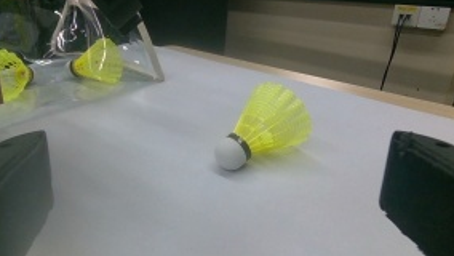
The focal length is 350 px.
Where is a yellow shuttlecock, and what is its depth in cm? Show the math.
Location: (274, 122)
Opposite edges: (247, 100), (268, 150)
Apparent size = sqrt((268 - 247)**2 + (150 - 100)**2) = 54 px
True size ~ 4.9 cm
Depth = focal length * true size / apparent size = 350 * 4.9 / 54 = 31.8 cm
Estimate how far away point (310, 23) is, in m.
1.36
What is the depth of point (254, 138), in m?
0.29
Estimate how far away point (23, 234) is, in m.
0.07
